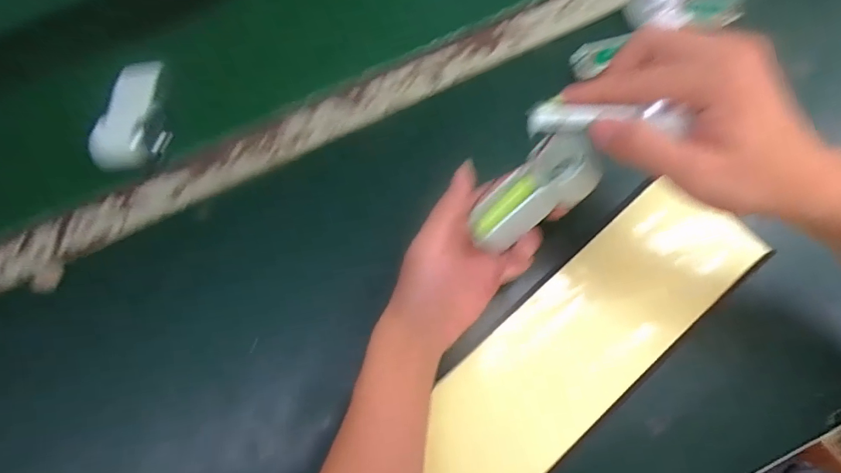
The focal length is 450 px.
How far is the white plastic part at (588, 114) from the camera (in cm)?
26.4
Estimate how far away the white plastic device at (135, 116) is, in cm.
41.6
